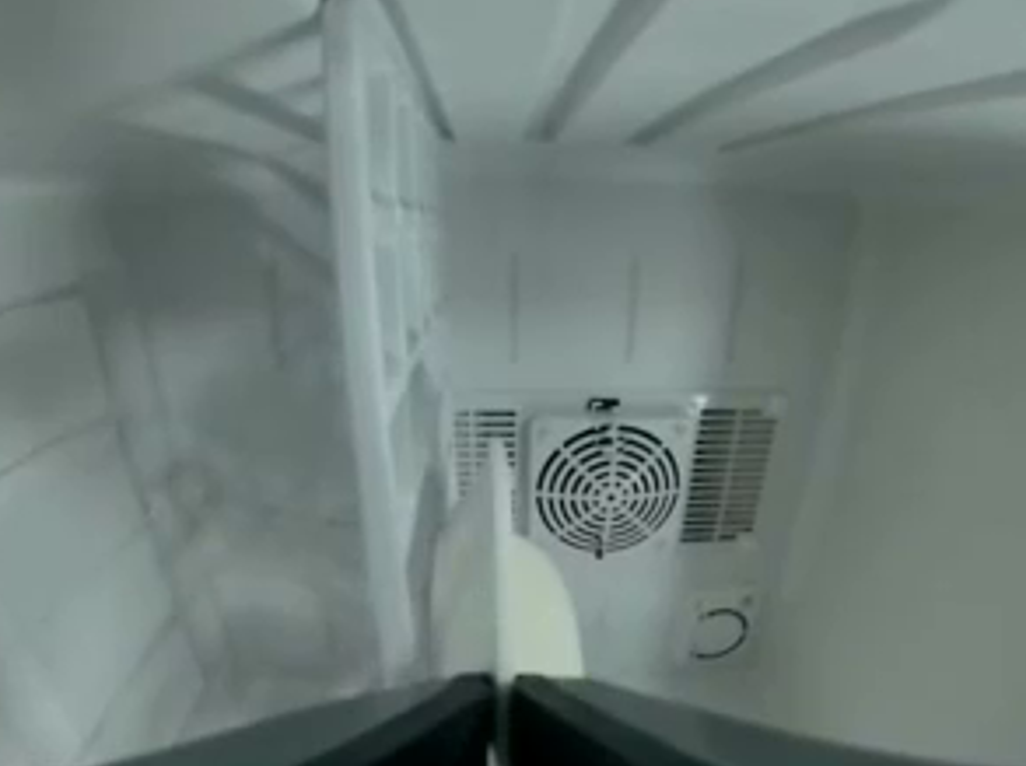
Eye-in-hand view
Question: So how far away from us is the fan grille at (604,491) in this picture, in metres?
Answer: 0.283 m

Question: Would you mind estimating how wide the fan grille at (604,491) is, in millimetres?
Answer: 79 mm

